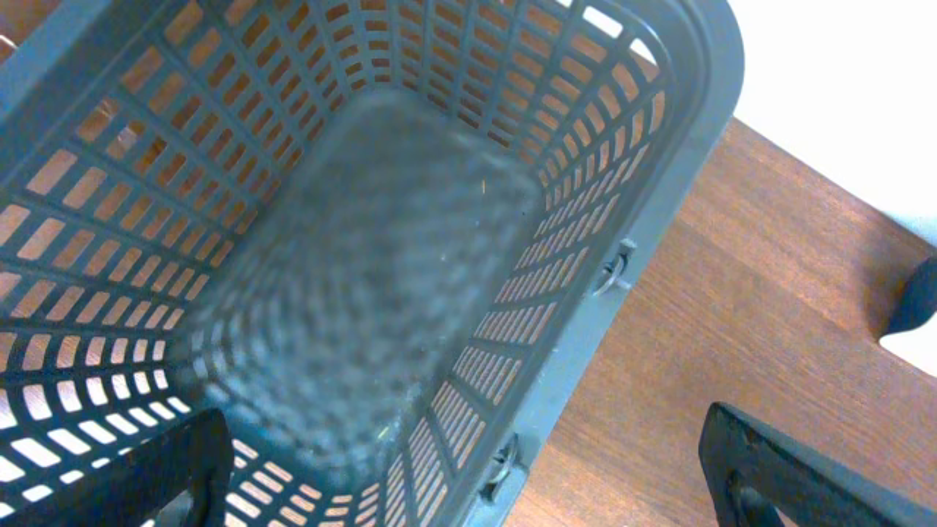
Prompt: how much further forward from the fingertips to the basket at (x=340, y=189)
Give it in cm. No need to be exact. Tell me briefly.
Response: About 39 cm along the axis.

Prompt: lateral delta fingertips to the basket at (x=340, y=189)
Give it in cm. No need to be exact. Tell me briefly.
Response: I'd say 13 cm to the left.

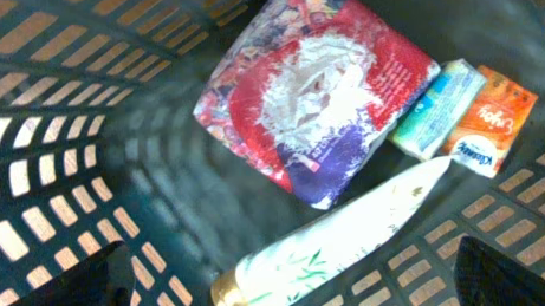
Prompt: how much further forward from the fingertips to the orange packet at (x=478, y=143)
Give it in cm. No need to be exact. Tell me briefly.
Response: About 19 cm along the axis.

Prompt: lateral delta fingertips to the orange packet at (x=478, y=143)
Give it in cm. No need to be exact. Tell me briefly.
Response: I'd say 14 cm to the right.

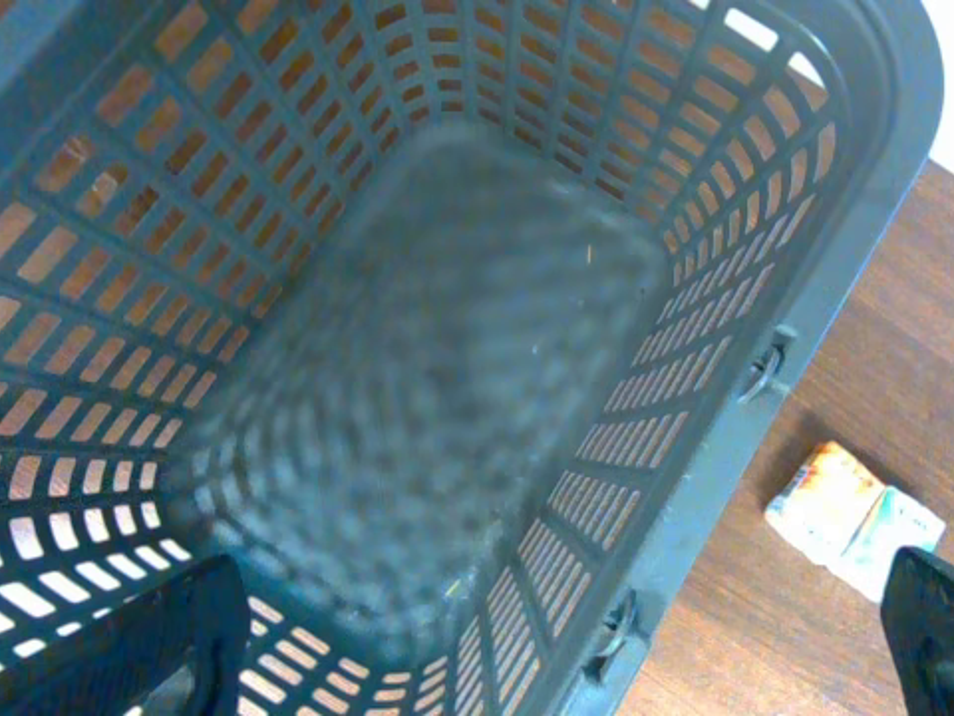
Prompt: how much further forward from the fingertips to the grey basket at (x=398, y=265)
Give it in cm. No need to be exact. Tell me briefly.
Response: About 39 cm along the axis.

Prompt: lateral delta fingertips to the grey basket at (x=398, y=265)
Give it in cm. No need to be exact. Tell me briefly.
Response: I'd say 13 cm to the left.

